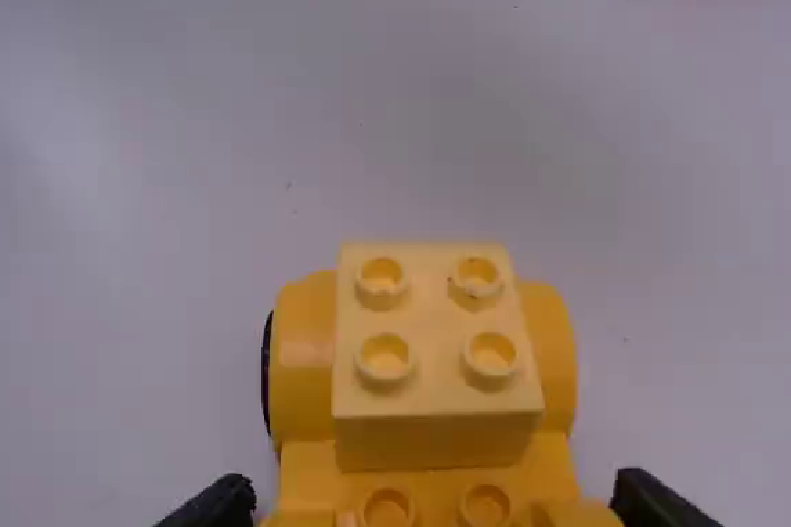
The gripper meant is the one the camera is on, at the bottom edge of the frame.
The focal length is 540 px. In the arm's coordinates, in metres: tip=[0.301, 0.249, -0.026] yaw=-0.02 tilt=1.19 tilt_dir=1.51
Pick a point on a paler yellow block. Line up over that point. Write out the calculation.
Paler yellow block: pixel (439, 338)
Spot straight below the gripper: (435, 502)
Error right in the picture ~ -0.001 m
Error up in the picture ~ 0.017 m
Picture right, in the arm's axes = (cos(yaw), sin(yaw)) = (cos(-0.02), sin(-0.02)) = (1.000, -0.020)
Picture up, in the arm's axes = (-sin(yaw), cos(yaw)) = (0.020, 1.000)
Move = error right * picture right + error up * picture up = -0.001 * (1.000, -0.020) + 0.017 * (0.020, 1.000) = (-0.001, 0.017) m
Goal = tip + move = (0.301, 0.249) + (-0.001, 0.017) = (0.300, 0.266) m
Length of the move = sqrt((-0.001)**2 + 0.017**2) = 0.017 m
Lined up before the move (within 0.02 m)? 0.017 < 0.02, so yes
